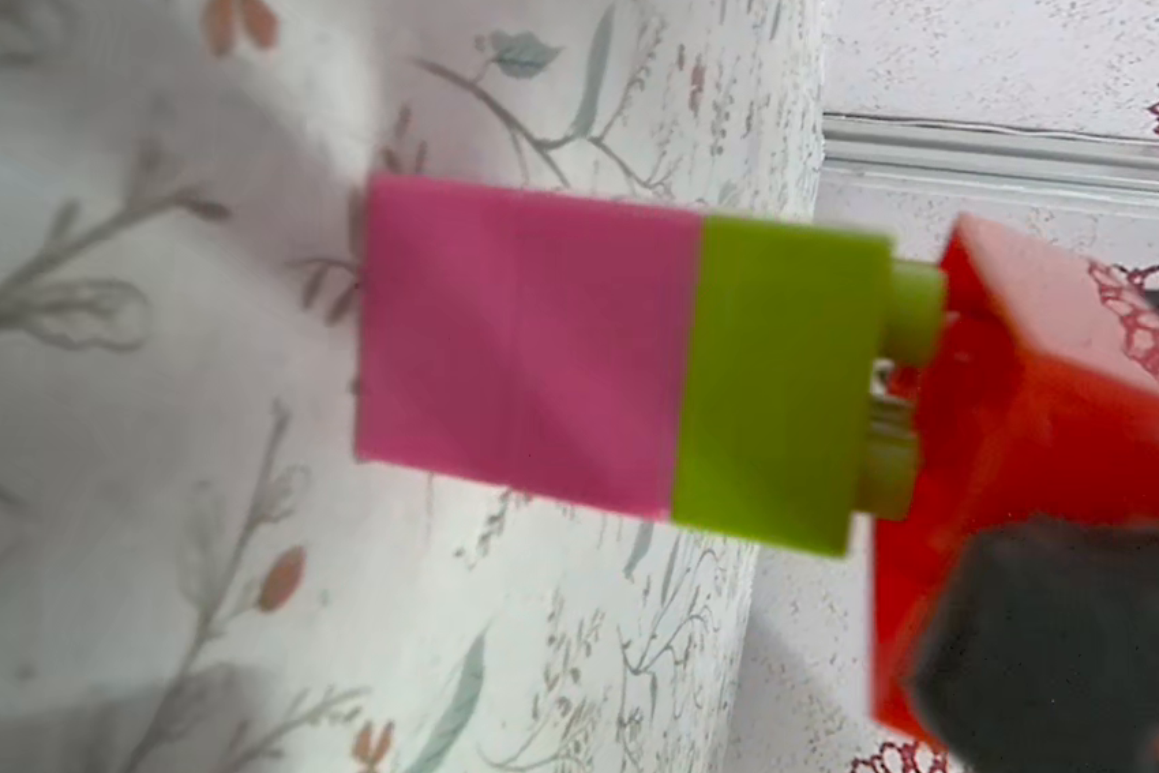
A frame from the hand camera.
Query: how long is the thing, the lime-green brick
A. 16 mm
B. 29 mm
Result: B.
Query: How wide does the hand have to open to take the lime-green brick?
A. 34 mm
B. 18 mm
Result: B.
